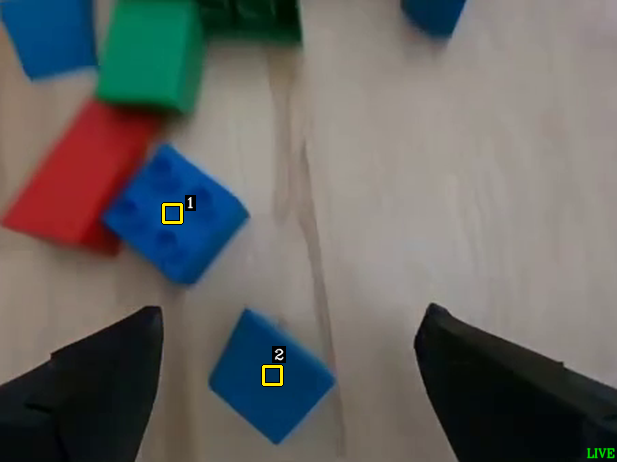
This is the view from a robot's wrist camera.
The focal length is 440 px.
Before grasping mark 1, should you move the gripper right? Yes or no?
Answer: no
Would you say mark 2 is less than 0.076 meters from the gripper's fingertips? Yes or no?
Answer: yes
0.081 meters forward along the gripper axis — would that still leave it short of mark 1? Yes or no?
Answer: no
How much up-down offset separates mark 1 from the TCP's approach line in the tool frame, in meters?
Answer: up: 0.017 meters
